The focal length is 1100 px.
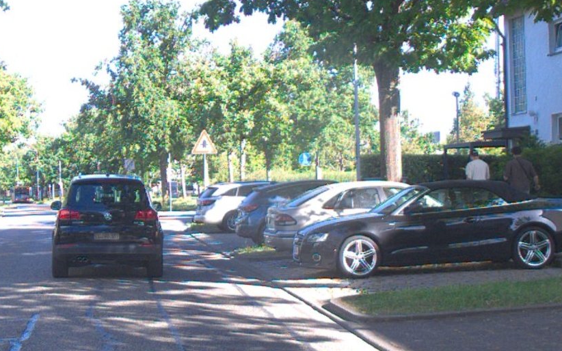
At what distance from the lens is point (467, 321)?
467 inches

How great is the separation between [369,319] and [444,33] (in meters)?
13.0

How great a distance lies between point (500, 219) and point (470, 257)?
739 millimetres

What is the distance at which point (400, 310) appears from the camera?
12686mm

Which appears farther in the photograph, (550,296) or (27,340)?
(550,296)

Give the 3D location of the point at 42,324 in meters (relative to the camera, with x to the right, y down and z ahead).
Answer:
(-2.60, 1.56, 11.91)

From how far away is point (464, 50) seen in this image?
22.3m

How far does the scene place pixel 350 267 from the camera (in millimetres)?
17284

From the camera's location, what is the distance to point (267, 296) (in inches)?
603

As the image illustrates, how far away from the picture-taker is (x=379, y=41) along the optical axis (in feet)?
78.9

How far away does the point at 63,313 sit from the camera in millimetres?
12993

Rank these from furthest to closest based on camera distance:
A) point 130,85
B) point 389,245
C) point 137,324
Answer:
1. point 130,85
2. point 389,245
3. point 137,324

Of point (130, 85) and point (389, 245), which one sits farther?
point (130, 85)

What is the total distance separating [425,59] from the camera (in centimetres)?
2235

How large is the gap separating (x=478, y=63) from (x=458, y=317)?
1282cm

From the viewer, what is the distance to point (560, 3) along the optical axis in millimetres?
15068

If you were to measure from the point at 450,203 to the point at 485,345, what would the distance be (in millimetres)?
8673

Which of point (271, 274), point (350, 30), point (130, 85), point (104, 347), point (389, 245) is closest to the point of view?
point (104, 347)

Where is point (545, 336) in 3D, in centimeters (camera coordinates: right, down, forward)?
(243, 142, 1055)

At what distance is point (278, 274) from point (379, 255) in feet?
6.79

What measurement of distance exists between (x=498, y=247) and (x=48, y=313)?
793 centimetres

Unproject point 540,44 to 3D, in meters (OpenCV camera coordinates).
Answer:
(8.25, -4.02, 36.53)

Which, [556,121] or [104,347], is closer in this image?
[104,347]
